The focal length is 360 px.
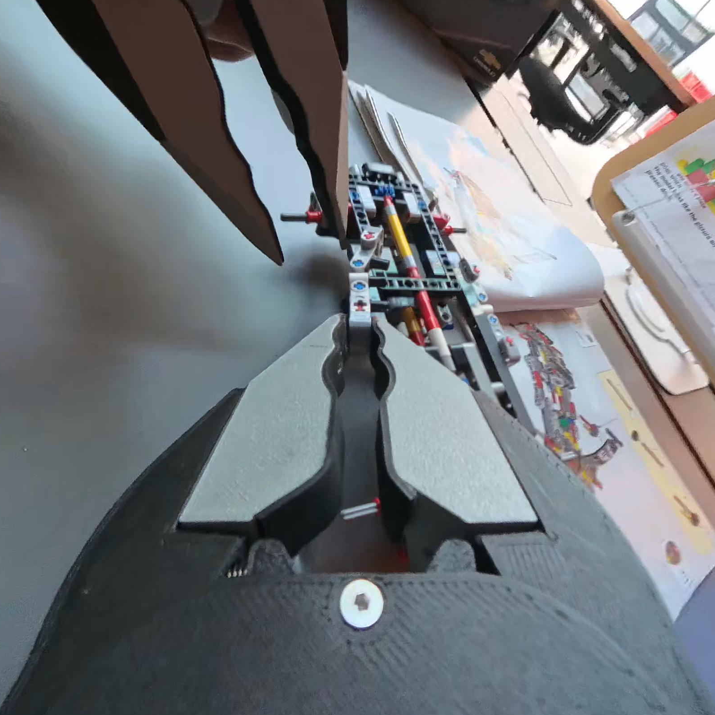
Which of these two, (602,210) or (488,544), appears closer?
(488,544)

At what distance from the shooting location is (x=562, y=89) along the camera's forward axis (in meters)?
2.098

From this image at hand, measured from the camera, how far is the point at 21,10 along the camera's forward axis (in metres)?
0.211

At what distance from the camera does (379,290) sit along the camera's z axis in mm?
187

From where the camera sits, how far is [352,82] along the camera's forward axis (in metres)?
0.362

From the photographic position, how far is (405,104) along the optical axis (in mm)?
413

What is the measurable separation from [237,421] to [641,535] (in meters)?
0.334

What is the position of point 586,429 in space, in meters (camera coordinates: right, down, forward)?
(0.191, 0.060, 0.301)

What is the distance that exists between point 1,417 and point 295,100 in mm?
159

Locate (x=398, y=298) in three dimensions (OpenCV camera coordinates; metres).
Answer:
(0.022, -0.032, 0.192)

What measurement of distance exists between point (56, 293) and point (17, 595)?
0.113m

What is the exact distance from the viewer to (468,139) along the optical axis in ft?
1.470

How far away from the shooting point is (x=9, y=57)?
19.4 cm

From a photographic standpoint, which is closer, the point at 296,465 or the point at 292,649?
the point at 292,649

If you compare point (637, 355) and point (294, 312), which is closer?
point (294, 312)

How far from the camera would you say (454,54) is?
585 mm

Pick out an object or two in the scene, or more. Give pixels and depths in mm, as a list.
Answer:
- counter (69, 344): 151 mm

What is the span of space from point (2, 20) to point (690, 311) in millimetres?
568
